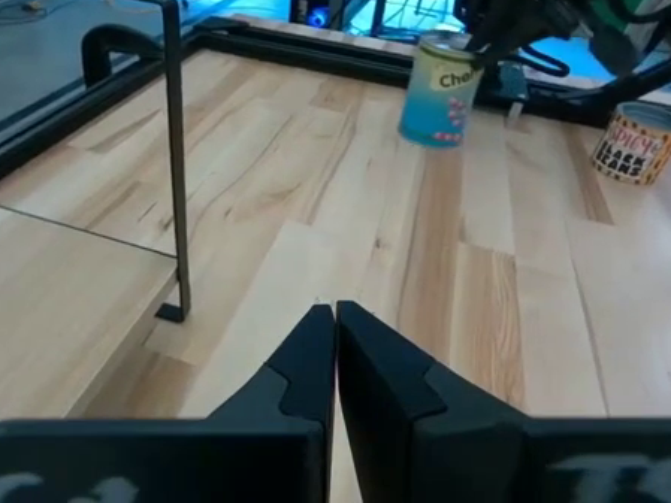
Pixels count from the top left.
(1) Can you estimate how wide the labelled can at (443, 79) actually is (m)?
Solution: around 0.062 m
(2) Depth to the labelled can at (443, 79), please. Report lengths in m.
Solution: around 0.453 m
